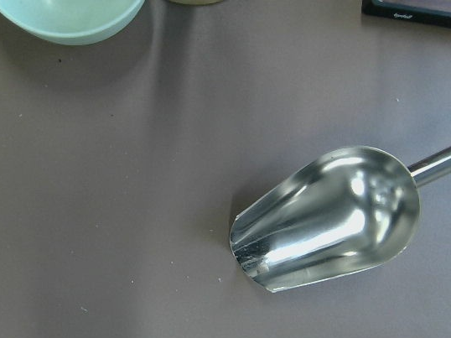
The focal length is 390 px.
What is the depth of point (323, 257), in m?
0.32
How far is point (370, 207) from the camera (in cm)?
30.8
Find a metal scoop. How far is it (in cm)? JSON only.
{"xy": [325, 219], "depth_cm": 31.3}
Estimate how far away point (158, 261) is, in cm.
33.3
